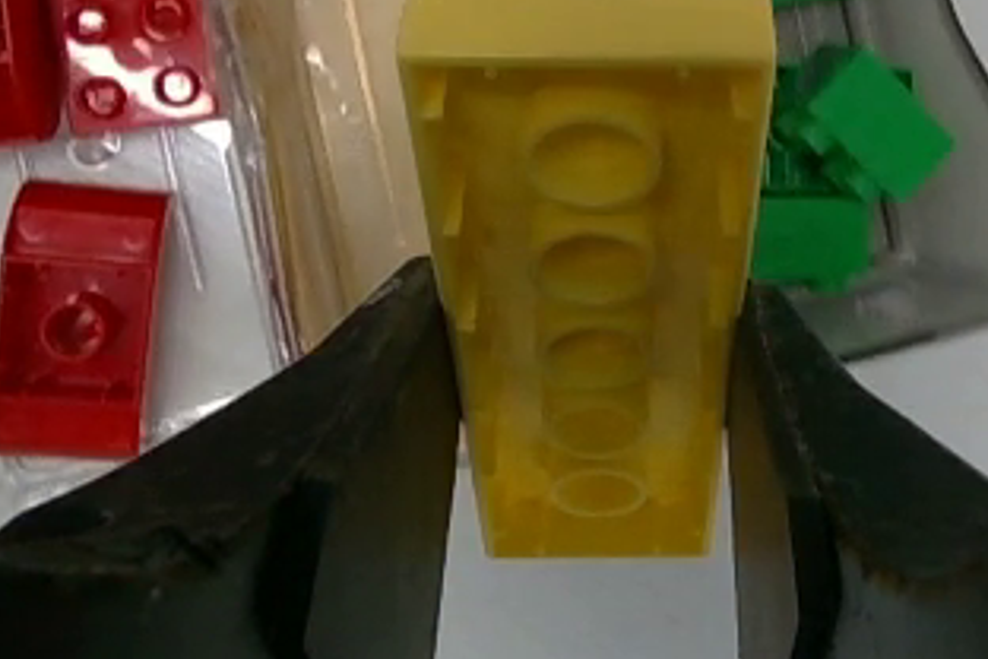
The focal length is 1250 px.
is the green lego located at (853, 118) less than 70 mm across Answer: yes
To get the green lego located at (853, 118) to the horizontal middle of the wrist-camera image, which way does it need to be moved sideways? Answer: left
